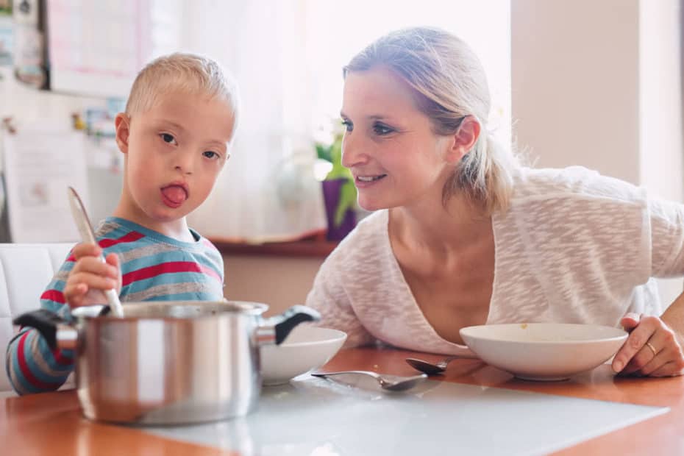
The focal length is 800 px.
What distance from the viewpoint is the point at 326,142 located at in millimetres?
2730

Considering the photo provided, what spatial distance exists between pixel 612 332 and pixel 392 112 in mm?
567

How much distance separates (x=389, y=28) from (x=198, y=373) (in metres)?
2.06

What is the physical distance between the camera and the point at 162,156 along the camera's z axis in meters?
1.12

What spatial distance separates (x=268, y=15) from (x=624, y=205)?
163 centimetres

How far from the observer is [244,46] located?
9.07ft

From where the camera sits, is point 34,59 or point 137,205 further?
point 34,59

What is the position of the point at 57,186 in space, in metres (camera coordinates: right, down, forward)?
(-0.88, -0.13, 2.47)

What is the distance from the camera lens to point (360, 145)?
1.44 meters

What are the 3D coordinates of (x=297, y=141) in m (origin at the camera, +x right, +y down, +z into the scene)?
(-0.15, -0.30, 2.73)

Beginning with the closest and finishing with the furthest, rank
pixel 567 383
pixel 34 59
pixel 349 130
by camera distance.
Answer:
pixel 567 383 < pixel 349 130 < pixel 34 59

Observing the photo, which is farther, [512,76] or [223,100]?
[512,76]

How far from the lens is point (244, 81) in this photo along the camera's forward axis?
9.04ft

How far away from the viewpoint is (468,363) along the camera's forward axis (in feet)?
3.81

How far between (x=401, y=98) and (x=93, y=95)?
4.86 feet

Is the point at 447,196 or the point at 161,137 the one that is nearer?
the point at 161,137

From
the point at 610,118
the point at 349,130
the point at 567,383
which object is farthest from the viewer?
the point at 610,118

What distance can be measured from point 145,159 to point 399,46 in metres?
0.59

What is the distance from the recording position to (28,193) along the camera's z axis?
2.38m

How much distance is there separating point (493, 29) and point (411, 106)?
1056 mm

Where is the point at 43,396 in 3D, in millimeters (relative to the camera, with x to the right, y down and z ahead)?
(-344, 194, 917)

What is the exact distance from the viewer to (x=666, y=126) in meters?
1.94

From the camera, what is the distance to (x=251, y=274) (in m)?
2.81
